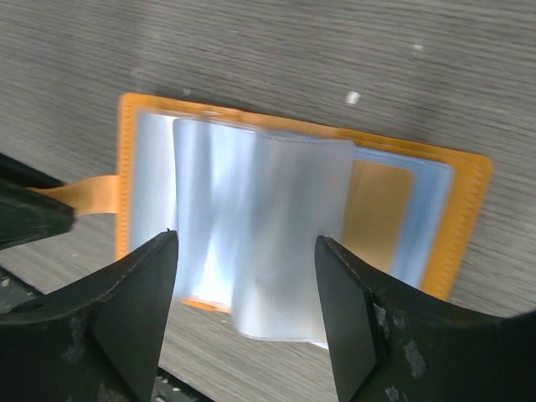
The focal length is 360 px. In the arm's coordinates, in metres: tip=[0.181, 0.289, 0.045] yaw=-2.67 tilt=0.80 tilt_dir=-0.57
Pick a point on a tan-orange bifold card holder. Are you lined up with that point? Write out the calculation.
Tan-orange bifold card holder: pixel (98, 194)
Where the gripper would land if lowered straight down: (255, 235)
Gap right in the image ~ -0.079 m
Gap up in the image ~ 0.014 m
Image right, in the arm's axes = (cos(yaw), sin(yaw)) = (cos(-2.67), sin(-2.67)) = (-0.891, -0.454)
Image up, in the arm's axes = (-sin(yaw), cos(yaw)) = (0.454, -0.891)
Move = gap right * image right + gap up * image up = -0.079 * (-0.891, -0.454) + 0.014 * (0.454, -0.891) = (0.077, 0.023) m
New position = tip + move = (0.181, 0.289) + (0.077, 0.023) = (0.258, 0.312) m
Length of the move = sqrt(0.077**2 + 0.023**2) = 0.080 m
Lined up (within 0.02 m)? 0.080 >= 0.02, so no
